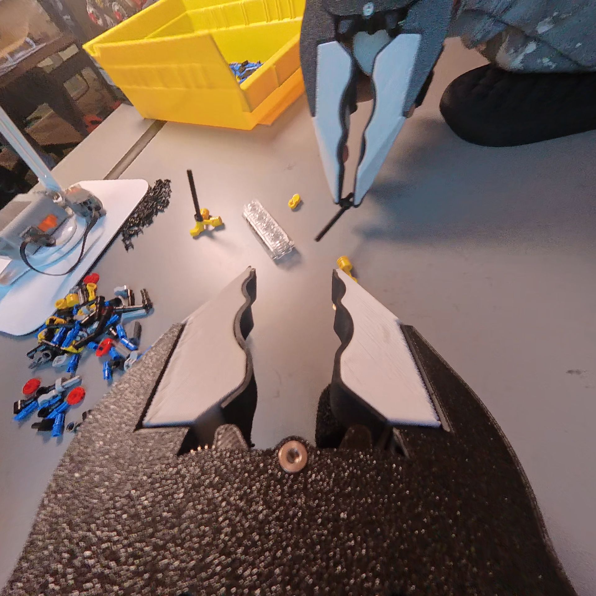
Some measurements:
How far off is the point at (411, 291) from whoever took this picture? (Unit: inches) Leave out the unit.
7.2
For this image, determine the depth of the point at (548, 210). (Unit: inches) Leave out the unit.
7.5
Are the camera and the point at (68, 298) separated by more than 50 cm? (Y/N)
N
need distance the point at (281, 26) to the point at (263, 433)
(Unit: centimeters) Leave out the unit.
55.8
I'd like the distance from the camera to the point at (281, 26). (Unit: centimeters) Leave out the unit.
38.8
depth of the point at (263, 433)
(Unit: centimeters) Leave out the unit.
15.7
